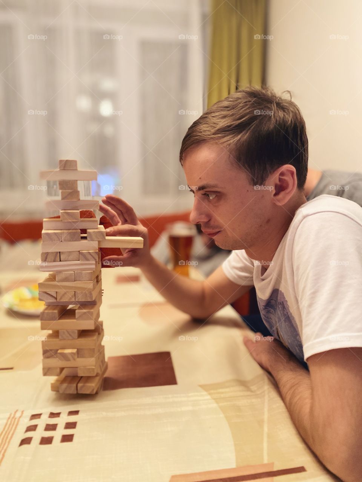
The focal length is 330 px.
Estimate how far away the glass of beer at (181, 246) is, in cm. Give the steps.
Edges: (181, 222), (181, 274)
Actual span ~ 19.6 cm
Span in the image = 274 - 222 = 52 px
Distance from the camera = focal length * actual span / span in the image = 330 * 19.6 / 52 = 124.4 cm
